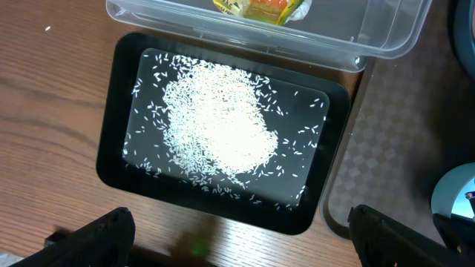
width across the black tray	197 mm
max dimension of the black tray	282 mm
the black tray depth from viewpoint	312 mm
